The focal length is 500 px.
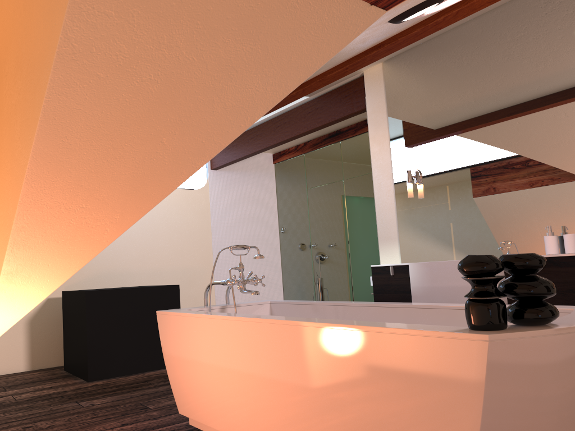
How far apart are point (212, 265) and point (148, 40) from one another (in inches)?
204

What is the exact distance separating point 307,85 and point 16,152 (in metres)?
2.12

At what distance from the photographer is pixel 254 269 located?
6.66 meters

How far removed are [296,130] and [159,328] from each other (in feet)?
9.26

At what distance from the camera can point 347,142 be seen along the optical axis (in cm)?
592

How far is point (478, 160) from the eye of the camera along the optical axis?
3411 mm

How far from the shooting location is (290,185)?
22.2 ft

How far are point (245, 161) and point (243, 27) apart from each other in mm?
5540

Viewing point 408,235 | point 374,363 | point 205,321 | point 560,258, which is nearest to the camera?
point 374,363

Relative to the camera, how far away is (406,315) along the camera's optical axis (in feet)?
7.66

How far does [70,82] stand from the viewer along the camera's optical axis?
1.23 metres

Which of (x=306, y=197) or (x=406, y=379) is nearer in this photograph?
(x=406, y=379)

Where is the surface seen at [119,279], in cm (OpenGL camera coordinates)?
(-188, -49, -555)

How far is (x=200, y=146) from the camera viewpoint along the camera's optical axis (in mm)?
1590

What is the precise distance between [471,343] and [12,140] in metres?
1.51

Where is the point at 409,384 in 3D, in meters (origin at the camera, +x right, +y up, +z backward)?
(0.36, -0.44, -1.47)

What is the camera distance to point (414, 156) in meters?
3.84

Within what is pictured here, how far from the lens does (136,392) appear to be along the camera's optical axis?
374 centimetres

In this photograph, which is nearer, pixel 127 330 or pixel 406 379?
pixel 406 379

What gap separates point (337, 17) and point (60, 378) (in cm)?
422

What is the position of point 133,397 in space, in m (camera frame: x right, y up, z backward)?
(-1.11, -1.17, -3.61)

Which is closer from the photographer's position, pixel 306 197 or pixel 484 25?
pixel 484 25

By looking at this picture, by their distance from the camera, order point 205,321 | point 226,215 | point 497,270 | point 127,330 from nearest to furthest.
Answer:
point 497,270 < point 205,321 < point 127,330 < point 226,215
